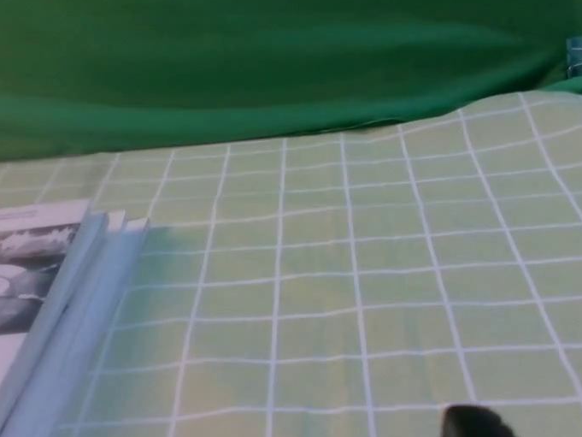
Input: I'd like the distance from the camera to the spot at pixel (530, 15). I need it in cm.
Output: 61.6 cm
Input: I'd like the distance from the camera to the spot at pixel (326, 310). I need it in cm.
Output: 41.4 cm
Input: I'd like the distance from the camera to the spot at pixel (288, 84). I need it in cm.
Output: 63.0 cm
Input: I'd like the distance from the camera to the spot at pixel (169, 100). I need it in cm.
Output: 63.9 cm
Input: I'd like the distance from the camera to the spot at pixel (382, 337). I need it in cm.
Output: 38.7 cm
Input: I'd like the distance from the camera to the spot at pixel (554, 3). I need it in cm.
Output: 61.3 cm
